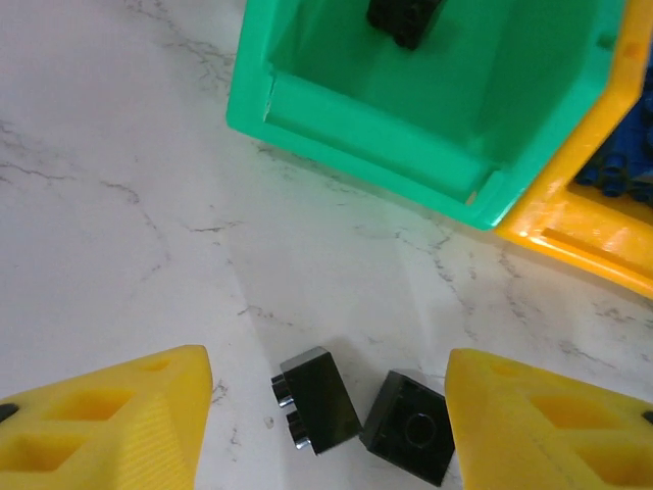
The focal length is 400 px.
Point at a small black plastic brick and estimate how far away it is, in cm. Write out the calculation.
Location: (406, 431)
Edges: (396, 465), (433, 392)
Span in the image = √((433 - 396)² + (465 - 392)²) = 82 px
Actual span ≈ 3.1 cm
Distance from the camera = focal length × actual span / span in the image = 400 × 3.1 / 82 = 15.1 cm
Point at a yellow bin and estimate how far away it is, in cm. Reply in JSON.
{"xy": [563, 219], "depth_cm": 16.0}
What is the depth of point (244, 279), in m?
0.178
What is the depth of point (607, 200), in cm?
20.4
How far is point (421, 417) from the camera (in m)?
0.157
